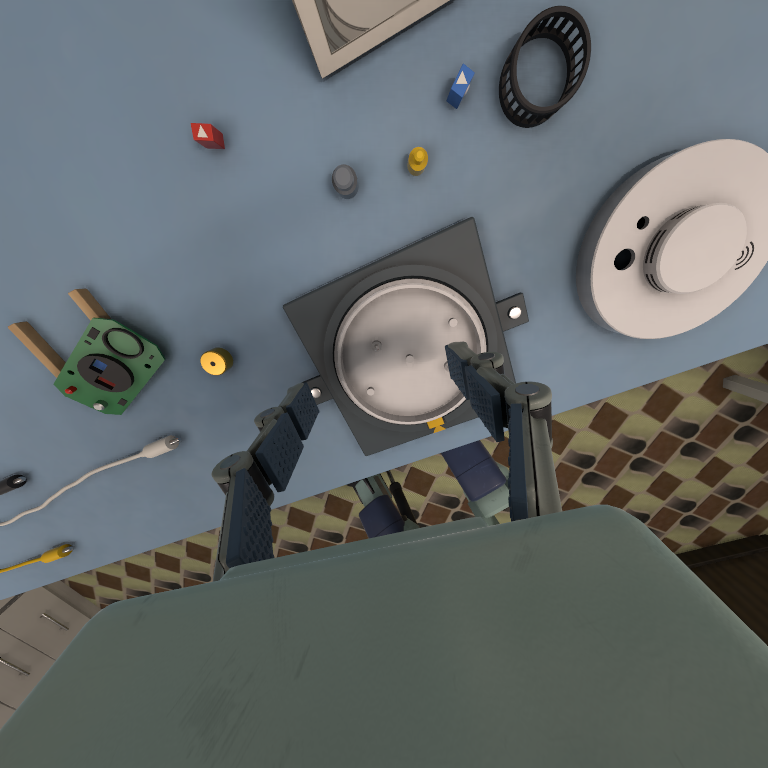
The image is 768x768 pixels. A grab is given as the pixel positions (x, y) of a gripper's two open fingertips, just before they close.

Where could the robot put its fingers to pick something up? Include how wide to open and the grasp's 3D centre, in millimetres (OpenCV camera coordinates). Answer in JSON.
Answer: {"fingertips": [[322, 200], [372, 168]], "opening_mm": 38, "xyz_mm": [-24, -131, 179]}

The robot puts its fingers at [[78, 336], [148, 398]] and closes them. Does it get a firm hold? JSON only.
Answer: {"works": true}

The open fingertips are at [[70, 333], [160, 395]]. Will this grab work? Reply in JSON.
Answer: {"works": true}

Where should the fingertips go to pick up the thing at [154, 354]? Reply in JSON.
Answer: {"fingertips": [[73, 338], [153, 397]]}

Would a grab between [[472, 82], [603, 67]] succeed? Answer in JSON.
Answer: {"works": true}

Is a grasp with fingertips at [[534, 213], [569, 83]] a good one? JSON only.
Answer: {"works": false, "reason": "finger_hits_object"}

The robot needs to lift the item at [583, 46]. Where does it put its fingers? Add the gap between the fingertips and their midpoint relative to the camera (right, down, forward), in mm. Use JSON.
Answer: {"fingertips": [[501, 26], [568, 125]], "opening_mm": 64, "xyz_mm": [89, -178, 159]}

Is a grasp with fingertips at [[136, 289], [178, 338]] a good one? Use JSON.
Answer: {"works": false, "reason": "misses"}

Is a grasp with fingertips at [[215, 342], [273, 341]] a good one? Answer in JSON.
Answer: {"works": false, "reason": "finger_hits_object"}

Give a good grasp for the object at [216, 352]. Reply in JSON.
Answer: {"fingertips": [[202, 336], [236, 380]]}

